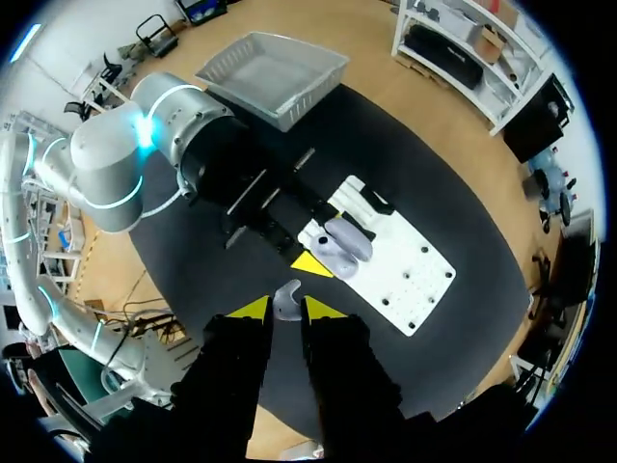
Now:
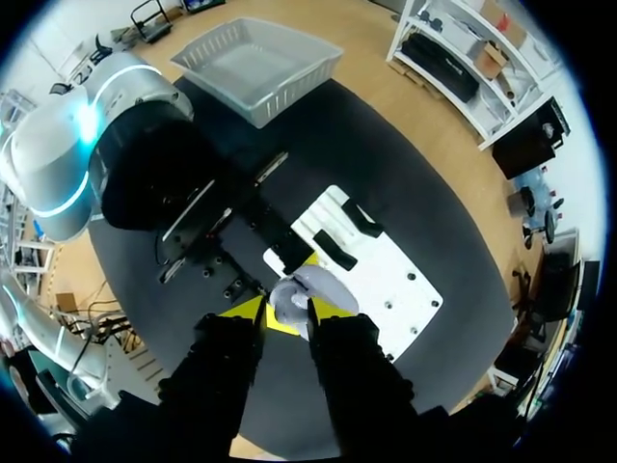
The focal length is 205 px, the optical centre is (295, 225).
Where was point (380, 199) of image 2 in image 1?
[392, 184]
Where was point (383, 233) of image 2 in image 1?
[395, 212]
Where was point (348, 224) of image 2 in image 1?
[366, 206]
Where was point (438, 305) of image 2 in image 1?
[451, 276]
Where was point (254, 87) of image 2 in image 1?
[275, 96]
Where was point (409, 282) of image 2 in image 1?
[423, 254]
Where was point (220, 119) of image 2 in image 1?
[249, 125]
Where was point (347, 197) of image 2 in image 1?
[363, 184]
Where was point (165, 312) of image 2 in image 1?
[208, 295]
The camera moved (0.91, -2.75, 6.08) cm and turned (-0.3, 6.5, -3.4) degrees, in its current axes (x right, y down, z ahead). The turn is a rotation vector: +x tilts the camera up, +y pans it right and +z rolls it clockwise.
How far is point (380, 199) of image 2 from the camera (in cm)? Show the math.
In image 1: (392, 184)
Lens distortion: too large to triangulate
Depth ≈ 31.7 cm
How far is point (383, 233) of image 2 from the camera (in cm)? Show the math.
In image 1: (395, 212)
Lens distortion: too large to triangulate
Depth ≈ 30.3 cm
